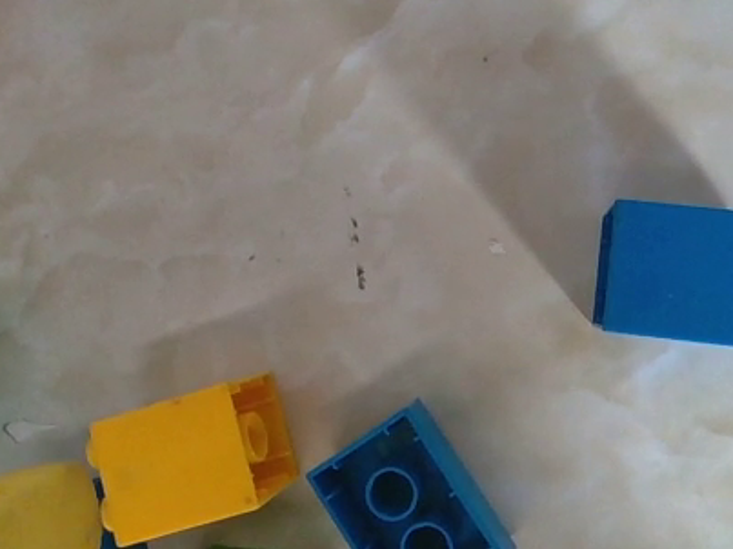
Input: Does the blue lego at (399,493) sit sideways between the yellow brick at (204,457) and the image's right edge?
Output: yes
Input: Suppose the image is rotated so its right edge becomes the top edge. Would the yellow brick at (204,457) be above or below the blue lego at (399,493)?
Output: below
